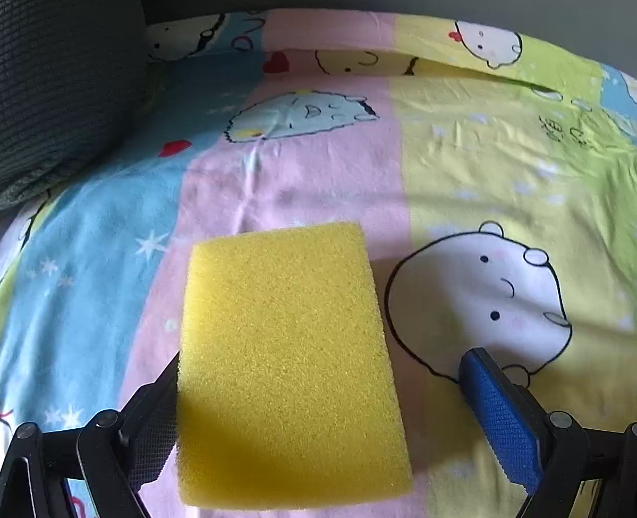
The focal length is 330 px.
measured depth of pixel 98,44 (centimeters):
15
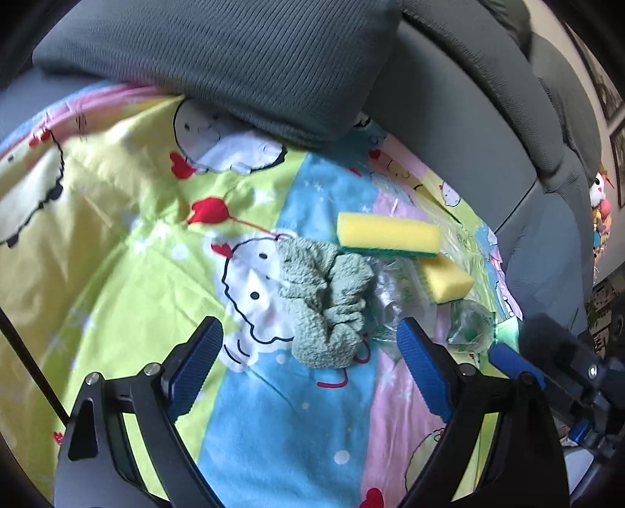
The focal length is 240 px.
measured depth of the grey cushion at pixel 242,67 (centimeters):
19
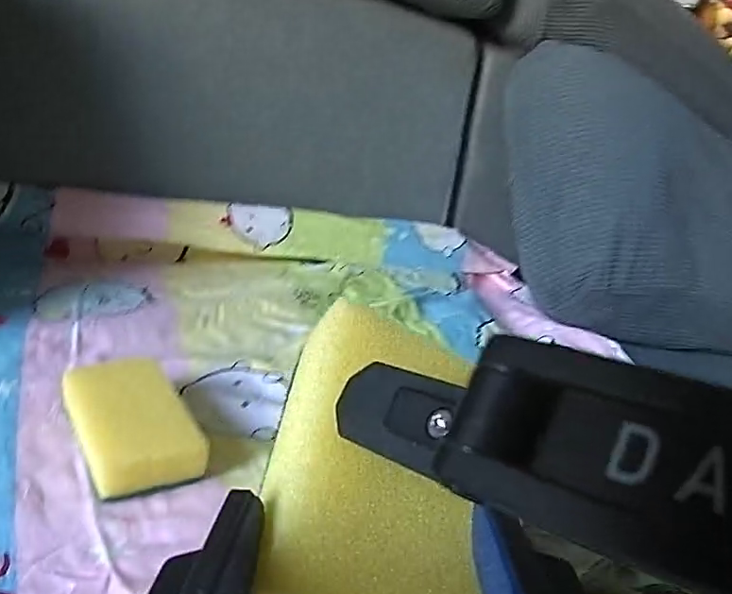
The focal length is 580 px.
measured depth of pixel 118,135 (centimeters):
51
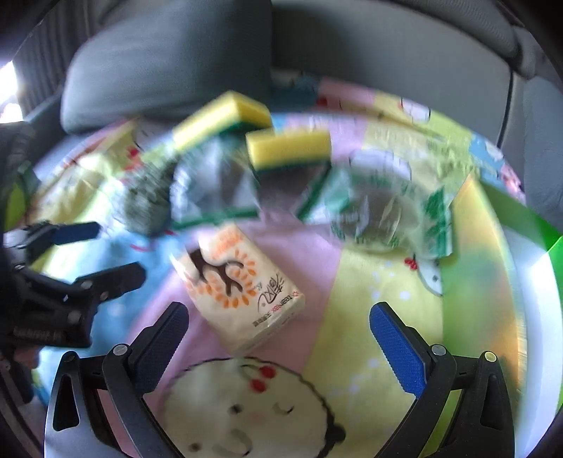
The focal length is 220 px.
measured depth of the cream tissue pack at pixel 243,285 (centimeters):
11
